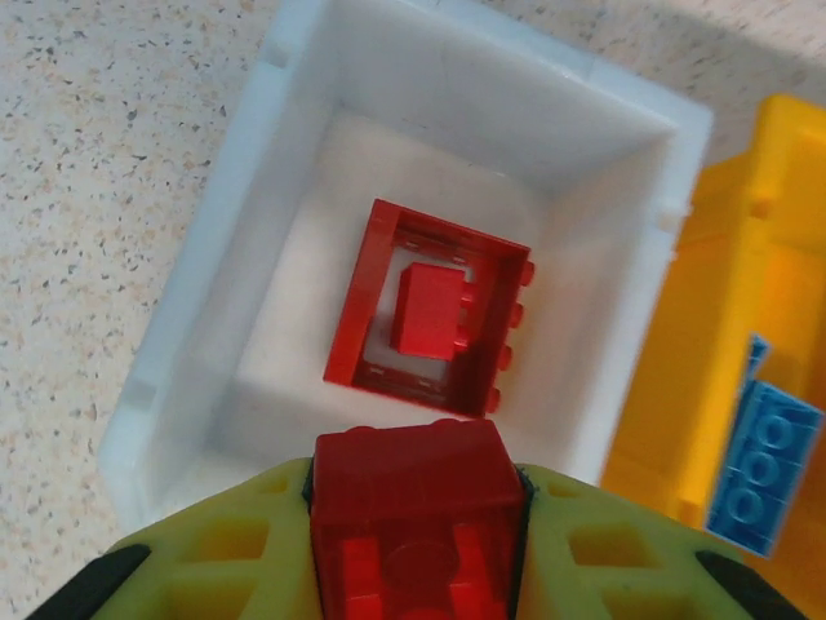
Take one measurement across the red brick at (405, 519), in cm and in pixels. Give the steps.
Physical size ~ 3.0 cm
Endpoints: (310, 519), (527, 519)
Size in the image = 527 - 310 = 217 px
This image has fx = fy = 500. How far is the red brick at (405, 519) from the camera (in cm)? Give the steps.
Depth = focal length * physical size / size in the image = 500 * 3.0 / 217 = 6.9 cm
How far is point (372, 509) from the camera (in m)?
0.066
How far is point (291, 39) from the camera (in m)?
0.125
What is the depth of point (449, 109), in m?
0.170
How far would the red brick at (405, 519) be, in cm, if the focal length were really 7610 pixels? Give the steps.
Depth = focal length * physical size / size in the image = 7610 * 3.0 / 217 = 105.2 cm
